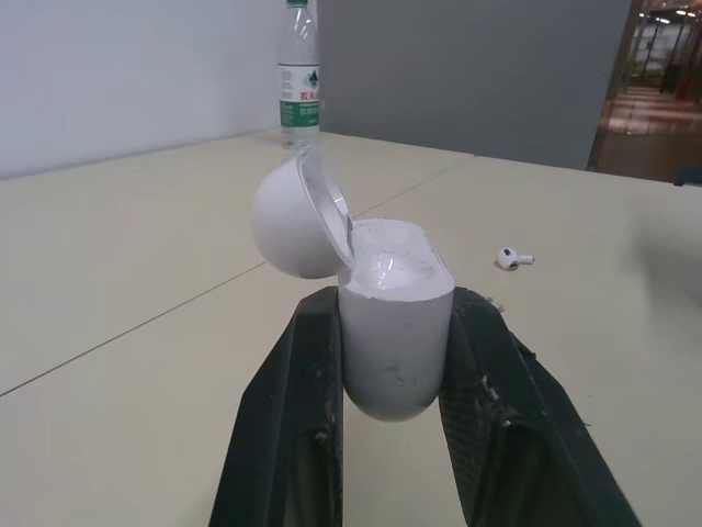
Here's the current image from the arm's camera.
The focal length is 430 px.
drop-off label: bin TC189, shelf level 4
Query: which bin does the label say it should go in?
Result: bin TC189
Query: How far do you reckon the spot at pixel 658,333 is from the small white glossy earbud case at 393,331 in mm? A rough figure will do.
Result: 258 mm
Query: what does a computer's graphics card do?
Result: it does the calculations needed to draw images and video on the screen.
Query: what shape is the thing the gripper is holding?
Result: it's a rounded, pill-like shape with a domed lid flipped open.
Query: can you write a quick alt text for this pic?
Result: a black gripper holds an open white case above a pale table, with a water bottle and a single earbud behind it.
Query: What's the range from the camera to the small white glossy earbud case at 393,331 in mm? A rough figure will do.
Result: 70 mm
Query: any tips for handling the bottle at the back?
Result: grip it gently around the middle and keep it upright, since thin clear plastic can crumple if squeezed hard.
